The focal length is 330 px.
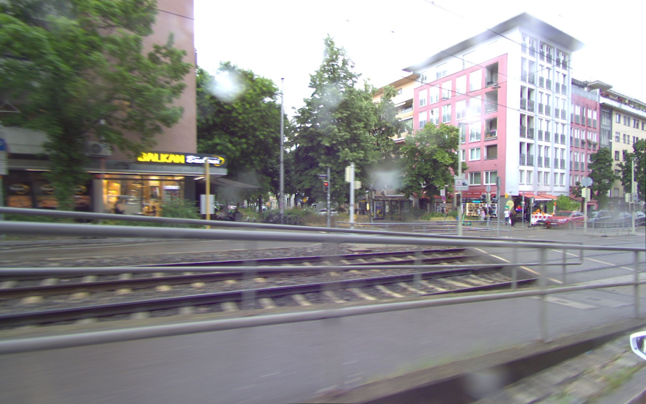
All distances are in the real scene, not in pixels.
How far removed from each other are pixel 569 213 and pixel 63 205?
122ft

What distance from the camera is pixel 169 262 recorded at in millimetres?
8692

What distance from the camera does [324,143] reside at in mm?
22353

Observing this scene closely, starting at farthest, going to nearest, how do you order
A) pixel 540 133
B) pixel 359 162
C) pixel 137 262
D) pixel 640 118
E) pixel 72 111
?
1. pixel 640 118
2. pixel 540 133
3. pixel 359 162
4. pixel 72 111
5. pixel 137 262

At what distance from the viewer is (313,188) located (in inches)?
947

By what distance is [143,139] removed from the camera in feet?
48.2

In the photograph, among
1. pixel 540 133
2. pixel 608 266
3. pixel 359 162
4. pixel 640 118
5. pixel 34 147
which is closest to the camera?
pixel 608 266

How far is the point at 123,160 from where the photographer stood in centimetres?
1721

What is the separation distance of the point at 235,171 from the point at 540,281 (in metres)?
24.5

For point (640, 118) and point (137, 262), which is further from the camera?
point (640, 118)

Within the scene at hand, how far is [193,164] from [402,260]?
43.1 feet

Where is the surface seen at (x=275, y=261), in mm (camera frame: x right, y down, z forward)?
(-1408, 1547, 9318)

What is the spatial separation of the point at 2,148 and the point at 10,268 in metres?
7.33

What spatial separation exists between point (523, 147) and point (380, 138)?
15992 mm

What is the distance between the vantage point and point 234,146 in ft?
78.0

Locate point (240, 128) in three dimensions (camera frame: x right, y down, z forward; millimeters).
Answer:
(-6134, -5257, 23988)

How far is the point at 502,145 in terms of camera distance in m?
36.7

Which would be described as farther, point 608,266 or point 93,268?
point 608,266

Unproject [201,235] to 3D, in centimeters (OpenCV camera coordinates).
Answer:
(-568, 135, 1514)

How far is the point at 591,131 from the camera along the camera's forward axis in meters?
46.8

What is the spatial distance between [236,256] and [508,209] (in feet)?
104

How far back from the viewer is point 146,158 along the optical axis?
1687 centimetres

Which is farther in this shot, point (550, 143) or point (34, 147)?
point (550, 143)
